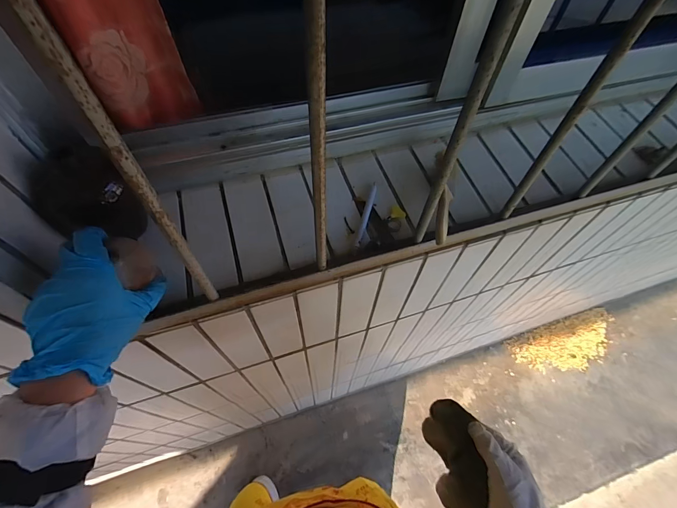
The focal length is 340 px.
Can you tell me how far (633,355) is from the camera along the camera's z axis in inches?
66.32

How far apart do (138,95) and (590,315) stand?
6.842 ft

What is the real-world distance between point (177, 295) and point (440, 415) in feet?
1.213

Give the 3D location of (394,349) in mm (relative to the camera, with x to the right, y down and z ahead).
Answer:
(164, 279, 983)

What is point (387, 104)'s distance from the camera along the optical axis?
0.588 meters

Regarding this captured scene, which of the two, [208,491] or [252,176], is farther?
[208,491]

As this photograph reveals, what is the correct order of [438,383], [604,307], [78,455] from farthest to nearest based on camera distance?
[604,307], [438,383], [78,455]

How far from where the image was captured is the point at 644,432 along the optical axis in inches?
60.23

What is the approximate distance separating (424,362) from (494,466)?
41.79 inches

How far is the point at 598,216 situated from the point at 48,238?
81.7 cm

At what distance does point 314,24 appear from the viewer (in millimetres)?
193

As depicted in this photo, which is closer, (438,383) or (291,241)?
(291,241)

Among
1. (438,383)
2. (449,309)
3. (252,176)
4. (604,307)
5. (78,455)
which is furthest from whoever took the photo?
(604,307)

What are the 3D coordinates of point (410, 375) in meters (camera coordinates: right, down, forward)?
(0.313, 0.532, 1.471)

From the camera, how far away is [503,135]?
629 millimetres

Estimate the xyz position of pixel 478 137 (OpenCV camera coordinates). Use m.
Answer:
(0.260, -0.215, 0.622)

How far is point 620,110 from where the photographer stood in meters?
0.690

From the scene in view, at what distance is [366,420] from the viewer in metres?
1.355

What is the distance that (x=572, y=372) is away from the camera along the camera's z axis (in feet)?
5.186

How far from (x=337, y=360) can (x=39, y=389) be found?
684mm

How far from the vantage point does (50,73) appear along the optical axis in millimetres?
364

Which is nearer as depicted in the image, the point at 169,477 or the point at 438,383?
the point at 169,477

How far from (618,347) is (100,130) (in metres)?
2.204
